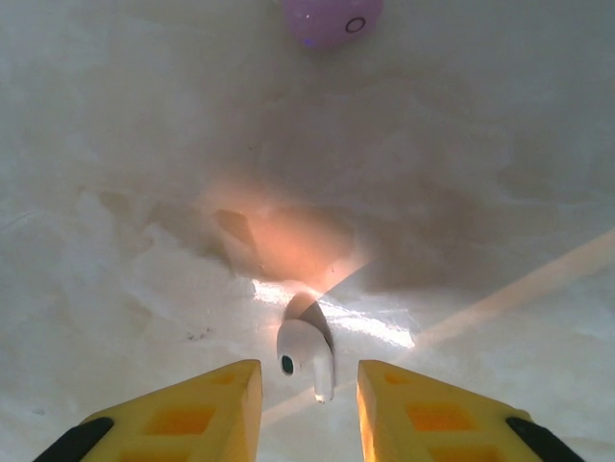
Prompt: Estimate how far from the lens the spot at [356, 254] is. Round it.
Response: 11 cm.

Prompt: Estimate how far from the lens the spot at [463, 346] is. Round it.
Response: 11 cm.

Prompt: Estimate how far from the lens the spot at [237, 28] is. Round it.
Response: 9 cm.

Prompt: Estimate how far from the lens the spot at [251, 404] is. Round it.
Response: 8 cm.

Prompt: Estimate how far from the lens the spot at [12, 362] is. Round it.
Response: 14 cm.

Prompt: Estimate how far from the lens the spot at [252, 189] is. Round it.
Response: 10 cm.

